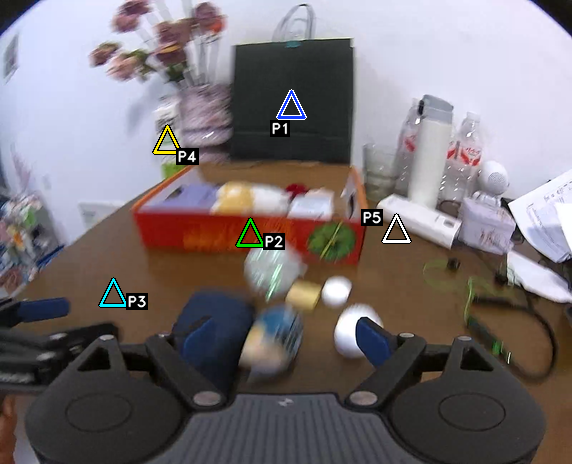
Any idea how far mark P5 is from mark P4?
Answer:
57.0 cm.
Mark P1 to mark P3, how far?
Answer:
44.9 cm.
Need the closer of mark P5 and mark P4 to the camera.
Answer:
Mark P5.
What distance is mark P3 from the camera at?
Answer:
29.6 cm.
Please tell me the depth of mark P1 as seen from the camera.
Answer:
45.6 cm.
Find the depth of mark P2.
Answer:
32.7 cm.
